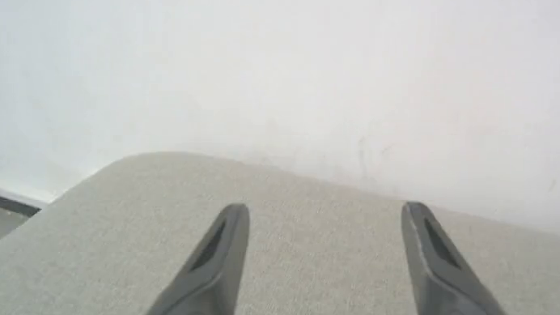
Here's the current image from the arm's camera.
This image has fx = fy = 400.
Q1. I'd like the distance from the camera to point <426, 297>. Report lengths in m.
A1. It's 0.080 m away.

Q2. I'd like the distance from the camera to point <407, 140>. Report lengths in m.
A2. It's 0.531 m away.

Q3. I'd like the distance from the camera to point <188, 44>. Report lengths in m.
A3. It's 0.577 m away.

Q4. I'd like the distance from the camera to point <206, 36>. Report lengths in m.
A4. It's 0.561 m away.

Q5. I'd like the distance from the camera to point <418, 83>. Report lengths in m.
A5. It's 0.486 m away.

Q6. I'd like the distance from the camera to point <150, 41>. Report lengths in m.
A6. It's 0.597 m away.

